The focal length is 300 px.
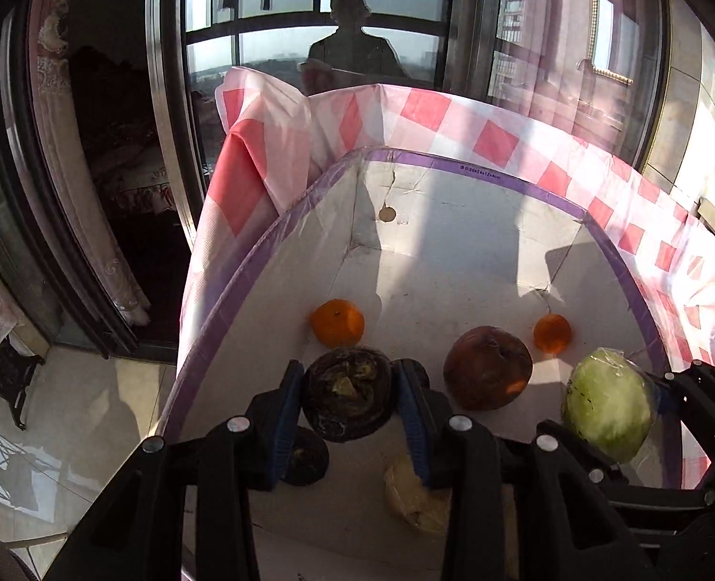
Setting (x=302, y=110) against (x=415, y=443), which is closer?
(x=415, y=443)

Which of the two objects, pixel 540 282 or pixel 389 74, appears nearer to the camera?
pixel 540 282

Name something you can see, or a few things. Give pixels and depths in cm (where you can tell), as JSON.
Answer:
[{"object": "brown apple", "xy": [488, 368], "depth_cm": 17.9}, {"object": "green fruit", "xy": [609, 407]}]

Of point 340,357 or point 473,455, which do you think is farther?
point 340,357

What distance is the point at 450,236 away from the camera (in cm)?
30.4

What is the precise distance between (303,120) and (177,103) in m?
0.43

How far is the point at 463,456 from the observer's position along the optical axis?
6.3cm

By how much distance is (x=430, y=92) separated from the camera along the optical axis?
0.34 metres

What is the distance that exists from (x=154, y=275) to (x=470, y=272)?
1.49 meters

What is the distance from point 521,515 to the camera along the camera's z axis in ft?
0.17

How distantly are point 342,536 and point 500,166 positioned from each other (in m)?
0.47

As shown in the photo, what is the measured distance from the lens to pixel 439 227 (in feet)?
0.99

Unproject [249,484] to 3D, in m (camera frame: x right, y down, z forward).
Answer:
(-0.028, 0.050, 0.061)

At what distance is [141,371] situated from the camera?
940 mm

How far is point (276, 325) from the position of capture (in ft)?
0.60

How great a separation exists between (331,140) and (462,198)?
13.9 centimetres

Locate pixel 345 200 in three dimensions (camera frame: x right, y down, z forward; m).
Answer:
(-0.011, -0.083, 0.264)

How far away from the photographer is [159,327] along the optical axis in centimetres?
105.9
